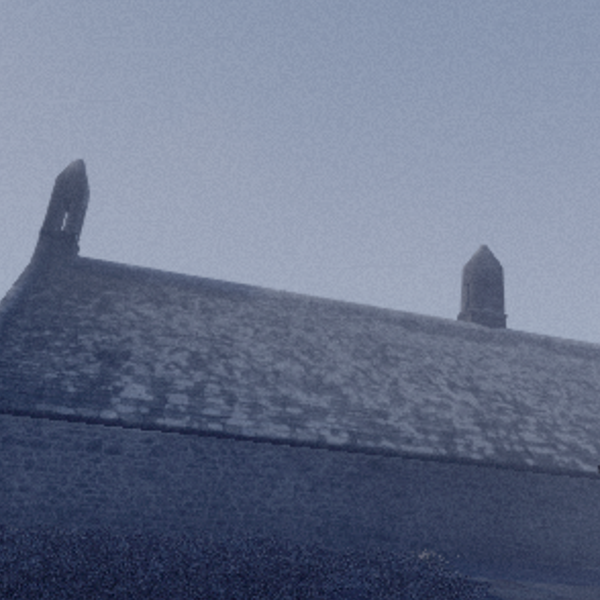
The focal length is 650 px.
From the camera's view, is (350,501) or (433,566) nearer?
(433,566)

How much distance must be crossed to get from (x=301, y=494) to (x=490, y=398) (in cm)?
886

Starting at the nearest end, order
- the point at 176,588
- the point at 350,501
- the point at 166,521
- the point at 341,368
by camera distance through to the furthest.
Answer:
the point at 176,588
the point at 166,521
the point at 350,501
the point at 341,368

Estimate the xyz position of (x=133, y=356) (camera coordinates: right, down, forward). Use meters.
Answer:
(-5.35, 1.66, 22.07)

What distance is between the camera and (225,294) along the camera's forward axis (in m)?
27.0

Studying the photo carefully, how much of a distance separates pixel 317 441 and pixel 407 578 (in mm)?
7870

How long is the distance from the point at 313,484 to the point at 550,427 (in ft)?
31.6

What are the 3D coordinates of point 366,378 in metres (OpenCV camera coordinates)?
(2.47, 2.68, 24.18)

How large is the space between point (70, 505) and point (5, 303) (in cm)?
742

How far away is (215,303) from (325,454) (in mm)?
8214

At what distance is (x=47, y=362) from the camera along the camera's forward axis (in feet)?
68.3

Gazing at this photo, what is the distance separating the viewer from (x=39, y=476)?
61.9ft

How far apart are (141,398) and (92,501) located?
9.81 feet

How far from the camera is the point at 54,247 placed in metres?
25.6

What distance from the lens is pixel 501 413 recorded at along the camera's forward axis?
24.4 meters

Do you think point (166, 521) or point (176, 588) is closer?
point (176, 588)

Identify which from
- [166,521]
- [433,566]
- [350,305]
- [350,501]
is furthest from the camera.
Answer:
[350,305]

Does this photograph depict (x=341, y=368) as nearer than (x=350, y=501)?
No

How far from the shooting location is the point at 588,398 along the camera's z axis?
2713cm

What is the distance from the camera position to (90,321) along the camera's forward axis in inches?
910

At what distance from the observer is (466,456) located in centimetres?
2177

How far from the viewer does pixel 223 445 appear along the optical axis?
794 inches

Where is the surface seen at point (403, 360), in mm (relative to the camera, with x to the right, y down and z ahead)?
(4124, 2199, 26060)
